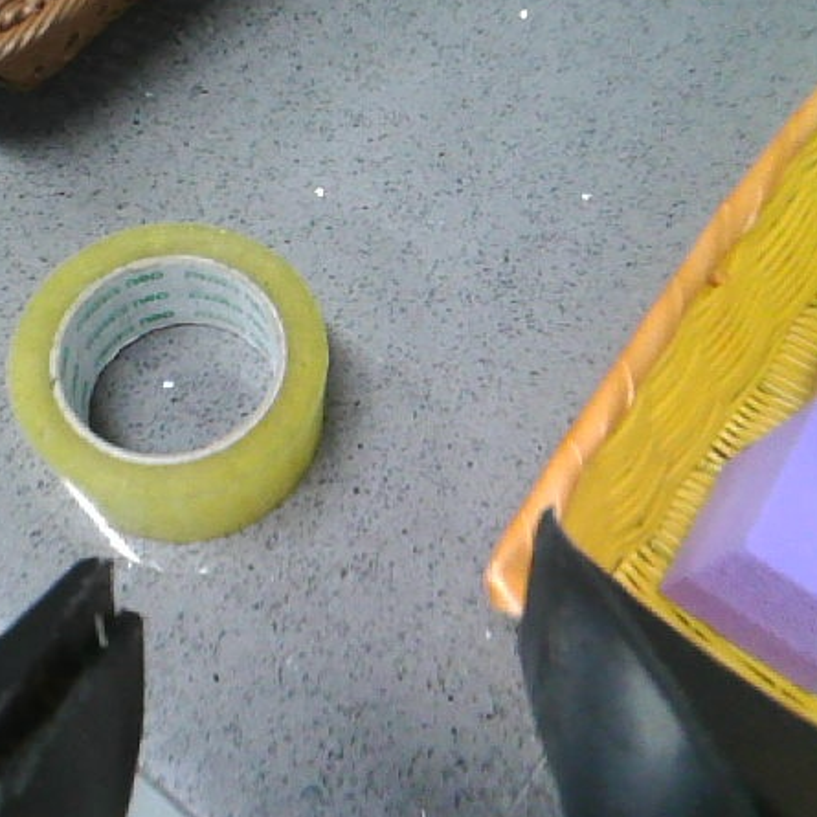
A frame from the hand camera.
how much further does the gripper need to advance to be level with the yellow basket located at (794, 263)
24.9 centimeters
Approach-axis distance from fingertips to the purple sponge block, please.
12.4 centimeters
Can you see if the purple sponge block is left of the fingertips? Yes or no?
no
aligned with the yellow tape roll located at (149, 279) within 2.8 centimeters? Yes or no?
no
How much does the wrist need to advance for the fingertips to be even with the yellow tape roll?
23.3 centimeters
